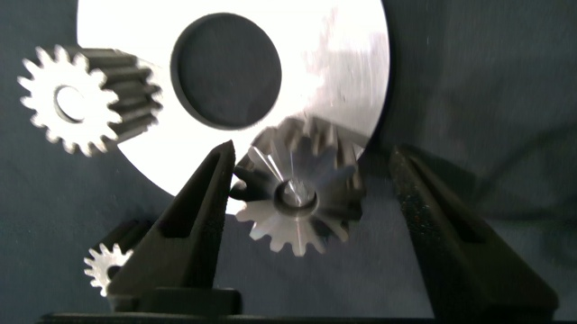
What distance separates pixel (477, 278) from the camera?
about 6.8cm
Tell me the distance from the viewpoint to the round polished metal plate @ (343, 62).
about 11.7cm
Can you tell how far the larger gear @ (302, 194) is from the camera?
about 11.1cm
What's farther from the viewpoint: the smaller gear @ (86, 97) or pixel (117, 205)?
pixel (117, 205)
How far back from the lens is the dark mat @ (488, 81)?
about 12.0cm
